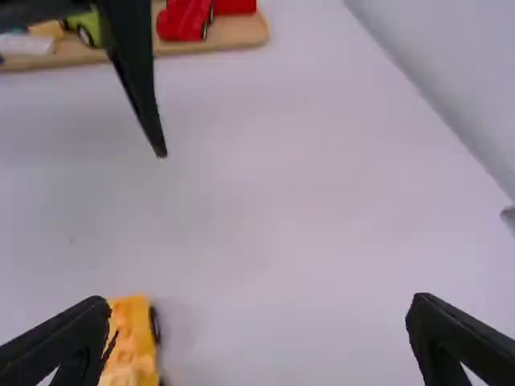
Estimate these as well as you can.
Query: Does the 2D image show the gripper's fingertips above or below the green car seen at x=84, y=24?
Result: below
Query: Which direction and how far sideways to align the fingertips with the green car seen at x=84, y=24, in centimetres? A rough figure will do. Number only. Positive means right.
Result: -21
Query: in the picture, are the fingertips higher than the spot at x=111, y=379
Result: yes
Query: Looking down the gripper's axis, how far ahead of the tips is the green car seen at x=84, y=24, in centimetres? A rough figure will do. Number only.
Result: 35
